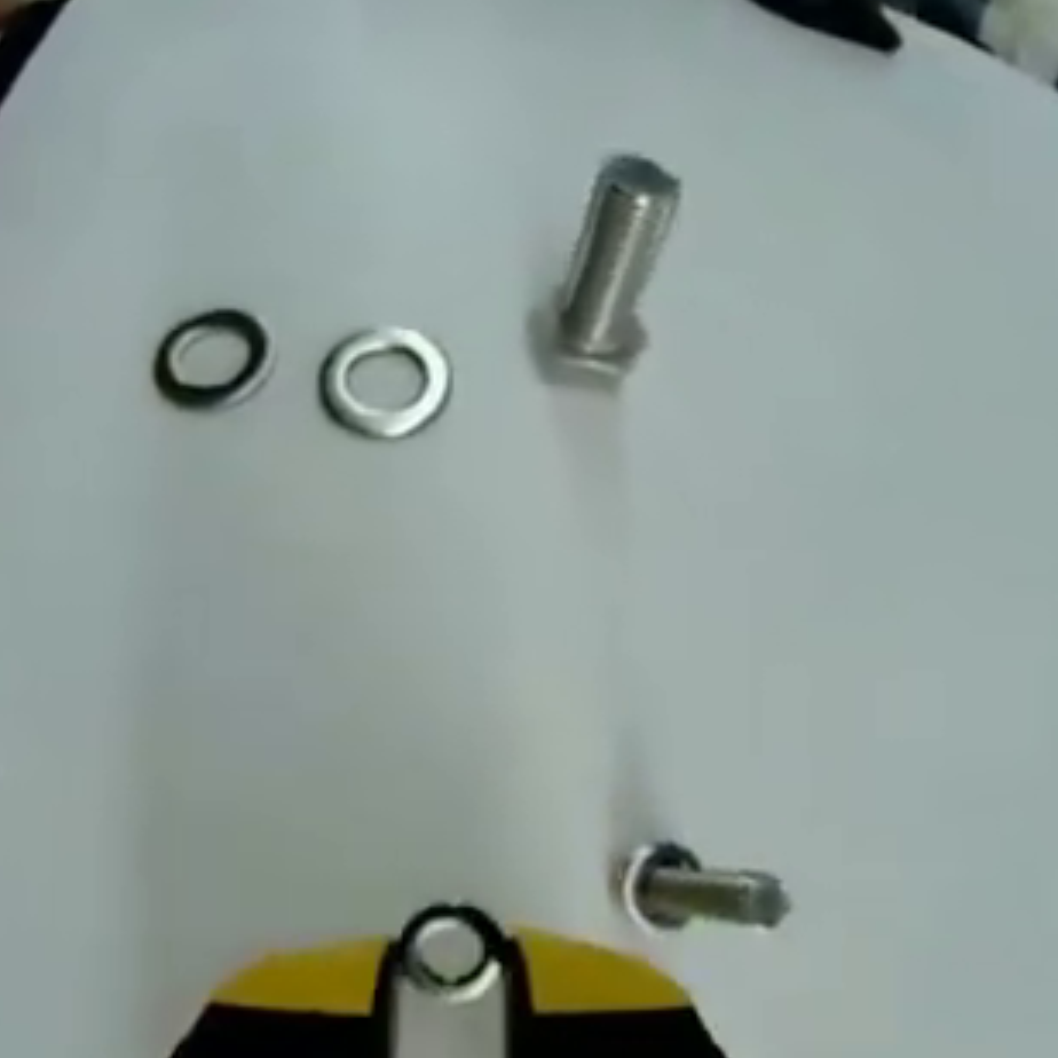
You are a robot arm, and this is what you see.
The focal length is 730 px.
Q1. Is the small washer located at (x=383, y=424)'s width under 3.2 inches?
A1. Yes.

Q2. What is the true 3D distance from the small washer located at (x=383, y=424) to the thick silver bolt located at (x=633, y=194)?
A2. 86 millimeters.

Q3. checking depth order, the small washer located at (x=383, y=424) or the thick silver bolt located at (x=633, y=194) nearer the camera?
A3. The thick silver bolt.

